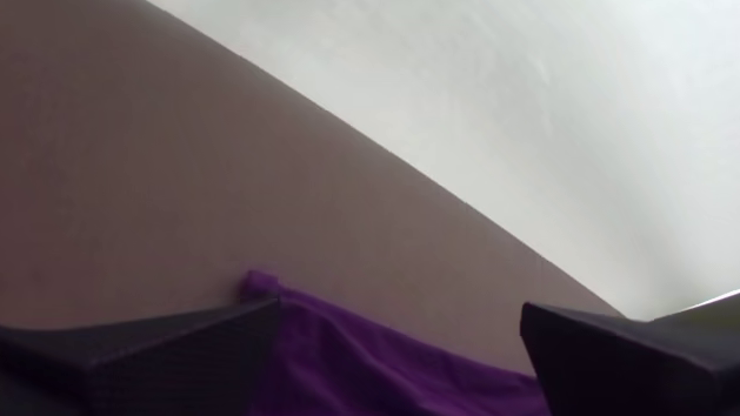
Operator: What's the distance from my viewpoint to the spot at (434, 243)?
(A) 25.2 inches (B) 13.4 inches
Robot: B
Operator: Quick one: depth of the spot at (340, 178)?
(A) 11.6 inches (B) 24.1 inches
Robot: A
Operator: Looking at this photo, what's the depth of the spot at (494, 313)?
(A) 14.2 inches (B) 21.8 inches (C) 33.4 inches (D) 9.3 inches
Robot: A
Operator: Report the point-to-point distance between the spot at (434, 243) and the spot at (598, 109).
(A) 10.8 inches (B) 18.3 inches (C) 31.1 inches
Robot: A
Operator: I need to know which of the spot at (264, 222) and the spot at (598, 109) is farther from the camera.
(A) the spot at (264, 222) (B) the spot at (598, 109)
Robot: B
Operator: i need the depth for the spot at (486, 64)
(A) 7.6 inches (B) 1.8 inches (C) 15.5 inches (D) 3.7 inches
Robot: C
